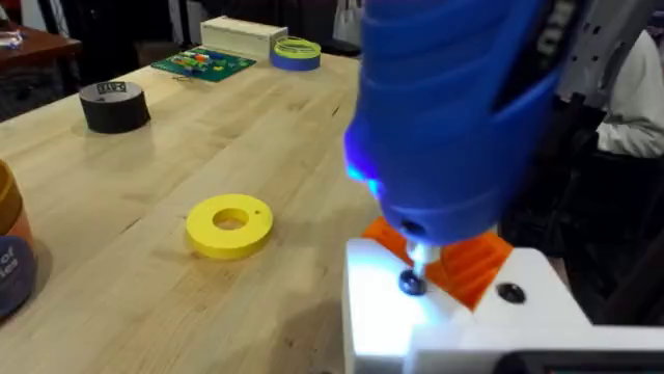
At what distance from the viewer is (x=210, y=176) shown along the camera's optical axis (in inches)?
19.34

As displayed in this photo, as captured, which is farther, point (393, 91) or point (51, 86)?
point (51, 86)

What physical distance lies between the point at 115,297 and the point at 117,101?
0.33m

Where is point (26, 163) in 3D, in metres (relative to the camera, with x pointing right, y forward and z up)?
(-0.382, 0.477, 0.034)

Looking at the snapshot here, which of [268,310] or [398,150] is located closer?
[398,150]

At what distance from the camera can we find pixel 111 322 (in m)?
0.31

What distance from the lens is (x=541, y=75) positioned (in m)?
0.08

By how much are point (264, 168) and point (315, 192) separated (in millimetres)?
86

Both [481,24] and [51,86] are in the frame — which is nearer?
[481,24]

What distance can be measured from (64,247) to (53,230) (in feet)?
0.11

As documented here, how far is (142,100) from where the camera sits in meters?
0.58

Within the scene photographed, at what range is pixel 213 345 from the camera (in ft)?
0.99

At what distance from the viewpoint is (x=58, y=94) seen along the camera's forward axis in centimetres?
257.1

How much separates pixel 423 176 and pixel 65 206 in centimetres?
45.8

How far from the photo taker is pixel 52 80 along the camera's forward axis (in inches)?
108.15

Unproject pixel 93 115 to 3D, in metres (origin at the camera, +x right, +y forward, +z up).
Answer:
(-0.338, 0.543, 0.108)

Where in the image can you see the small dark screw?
(412, 282)

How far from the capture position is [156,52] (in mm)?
2278
